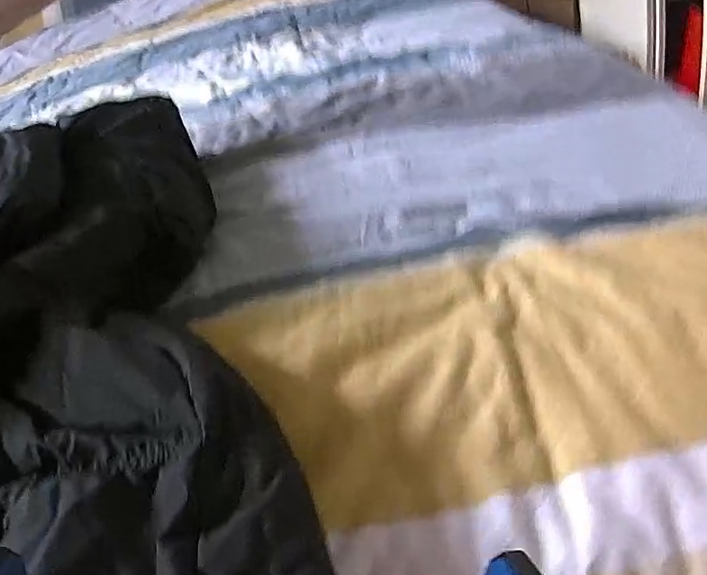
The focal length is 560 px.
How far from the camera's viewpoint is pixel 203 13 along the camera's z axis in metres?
1.28

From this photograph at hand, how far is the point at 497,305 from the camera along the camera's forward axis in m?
0.32

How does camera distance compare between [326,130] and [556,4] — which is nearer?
[326,130]

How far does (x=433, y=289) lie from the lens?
338 millimetres

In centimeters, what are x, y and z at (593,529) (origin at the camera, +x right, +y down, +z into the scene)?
(10.9, 9.8, 20.9)

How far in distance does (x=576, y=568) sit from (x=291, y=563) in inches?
4.71

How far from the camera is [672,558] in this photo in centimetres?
19.2

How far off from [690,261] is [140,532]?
0.35 m

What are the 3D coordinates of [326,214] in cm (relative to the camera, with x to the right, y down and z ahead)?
(-1.9, -5.4, 40.9)

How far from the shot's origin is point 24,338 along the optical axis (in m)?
0.27

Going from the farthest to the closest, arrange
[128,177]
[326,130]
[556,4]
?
[556,4] → [326,130] → [128,177]

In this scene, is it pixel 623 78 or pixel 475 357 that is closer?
pixel 475 357

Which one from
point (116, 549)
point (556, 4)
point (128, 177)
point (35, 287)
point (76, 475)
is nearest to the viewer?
point (116, 549)

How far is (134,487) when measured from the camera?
0.20 metres

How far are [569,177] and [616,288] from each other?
0.418 feet

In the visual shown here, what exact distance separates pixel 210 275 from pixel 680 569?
329mm

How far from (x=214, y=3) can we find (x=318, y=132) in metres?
1.08

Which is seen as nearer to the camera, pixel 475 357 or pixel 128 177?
pixel 475 357

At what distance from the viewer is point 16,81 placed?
4.087ft

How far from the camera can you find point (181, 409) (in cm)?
22.6

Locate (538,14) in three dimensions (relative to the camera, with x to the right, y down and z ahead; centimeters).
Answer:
(63.4, -91.3, 161.2)

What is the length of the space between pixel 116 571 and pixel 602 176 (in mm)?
416

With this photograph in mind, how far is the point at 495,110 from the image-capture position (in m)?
0.51
